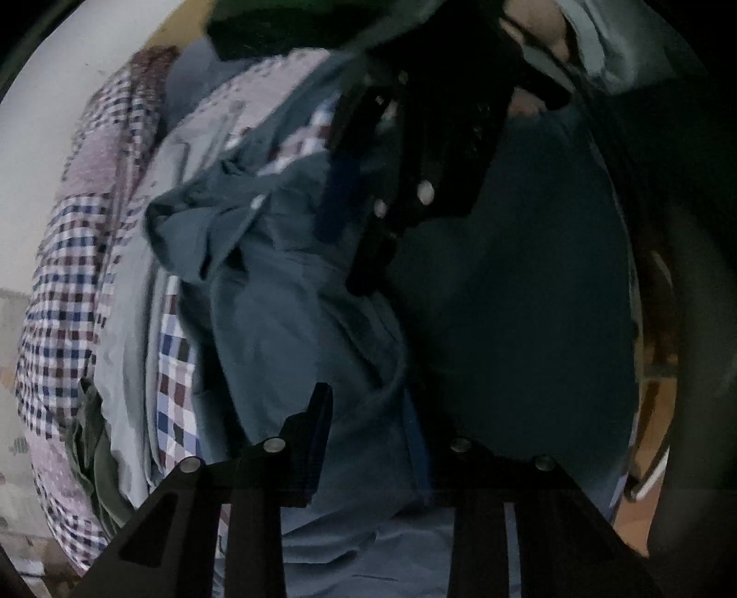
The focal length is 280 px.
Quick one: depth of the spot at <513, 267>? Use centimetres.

14.0 cm

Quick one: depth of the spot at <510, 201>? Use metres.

0.145 m

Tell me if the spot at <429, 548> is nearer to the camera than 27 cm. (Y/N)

Y

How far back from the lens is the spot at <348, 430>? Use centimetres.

11.4 cm

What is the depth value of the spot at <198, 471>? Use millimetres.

60 mm

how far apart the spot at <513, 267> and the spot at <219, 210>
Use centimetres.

24.5 cm

